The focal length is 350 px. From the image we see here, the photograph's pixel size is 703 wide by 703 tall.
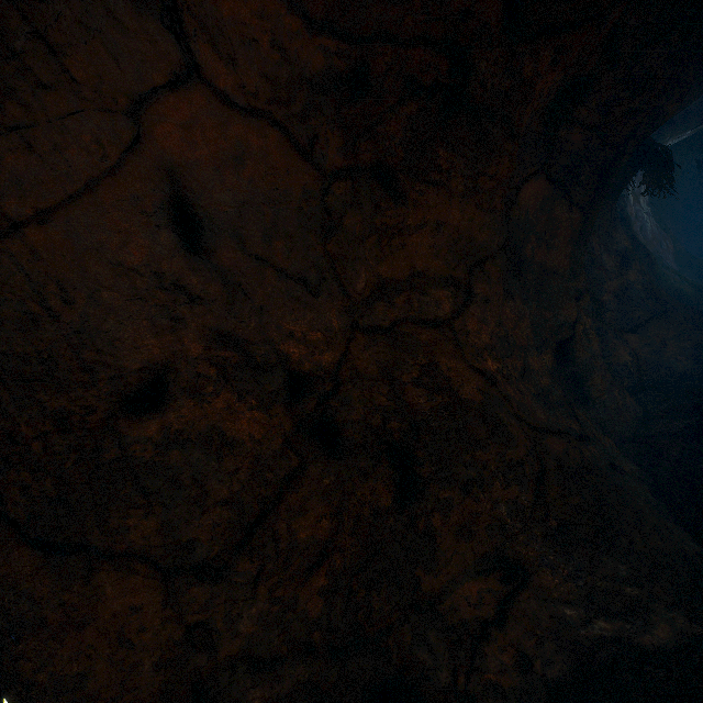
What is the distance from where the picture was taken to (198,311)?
223 centimetres

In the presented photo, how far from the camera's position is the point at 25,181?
163cm

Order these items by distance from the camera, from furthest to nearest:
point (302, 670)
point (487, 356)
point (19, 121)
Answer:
point (487, 356), point (302, 670), point (19, 121)

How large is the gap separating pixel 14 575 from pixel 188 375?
1.23 m

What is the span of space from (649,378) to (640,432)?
5.69 ft

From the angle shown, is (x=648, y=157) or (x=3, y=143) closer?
(x=3, y=143)

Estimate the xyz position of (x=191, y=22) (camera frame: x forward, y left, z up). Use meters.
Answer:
(1.77, 0.80, 1.65)

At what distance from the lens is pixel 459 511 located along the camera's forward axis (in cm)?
307

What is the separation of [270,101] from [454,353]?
2488 millimetres

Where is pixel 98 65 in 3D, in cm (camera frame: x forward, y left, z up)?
(162, 117, 132)

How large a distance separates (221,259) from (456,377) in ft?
7.37

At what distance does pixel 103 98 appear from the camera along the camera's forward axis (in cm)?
171

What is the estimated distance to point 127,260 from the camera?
196 cm

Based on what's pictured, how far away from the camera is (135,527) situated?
1872 mm

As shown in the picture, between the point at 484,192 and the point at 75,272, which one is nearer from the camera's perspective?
the point at 75,272

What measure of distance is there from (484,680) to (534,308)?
4.33m

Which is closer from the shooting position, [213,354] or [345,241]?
[213,354]

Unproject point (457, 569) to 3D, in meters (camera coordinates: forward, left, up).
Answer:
(2.89, -0.87, -1.79)

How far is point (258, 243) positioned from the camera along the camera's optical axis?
2.53m

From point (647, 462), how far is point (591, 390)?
1343 mm

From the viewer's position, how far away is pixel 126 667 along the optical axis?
174 cm

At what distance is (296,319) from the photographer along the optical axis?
284 centimetres

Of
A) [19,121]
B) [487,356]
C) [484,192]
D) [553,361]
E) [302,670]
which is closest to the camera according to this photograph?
[19,121]
